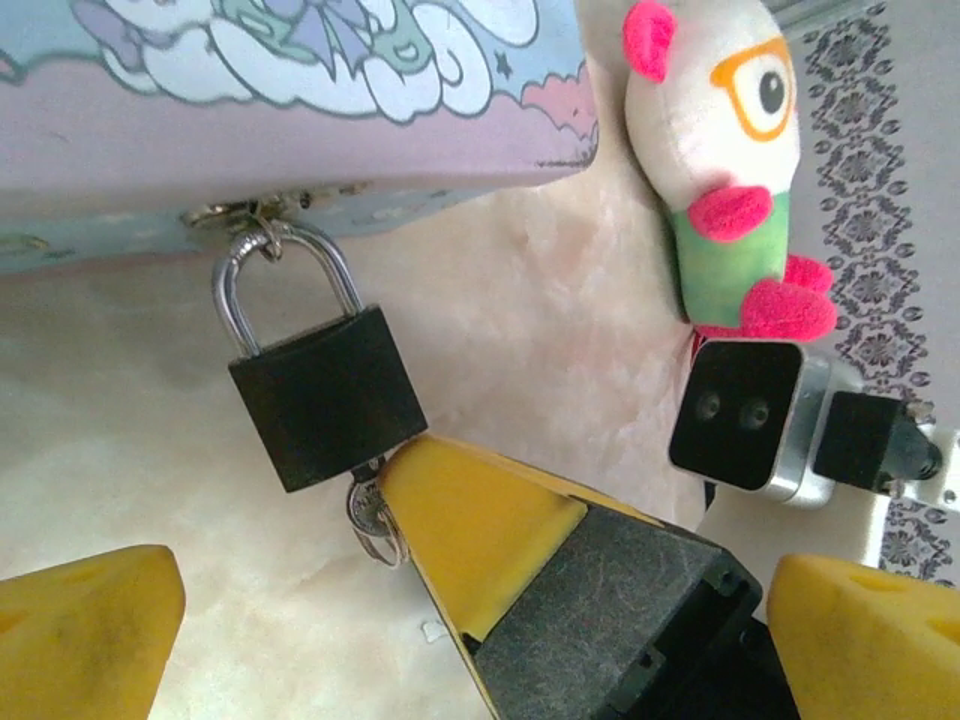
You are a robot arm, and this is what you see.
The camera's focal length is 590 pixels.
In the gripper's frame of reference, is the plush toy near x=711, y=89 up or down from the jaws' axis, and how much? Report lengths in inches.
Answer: 3 in up
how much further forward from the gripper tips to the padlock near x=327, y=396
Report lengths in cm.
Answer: 3 cm
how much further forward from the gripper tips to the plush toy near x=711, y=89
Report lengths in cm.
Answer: 24 cm
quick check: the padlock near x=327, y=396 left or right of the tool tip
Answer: left
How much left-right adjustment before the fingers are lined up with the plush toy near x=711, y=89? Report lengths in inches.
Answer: 4 in right
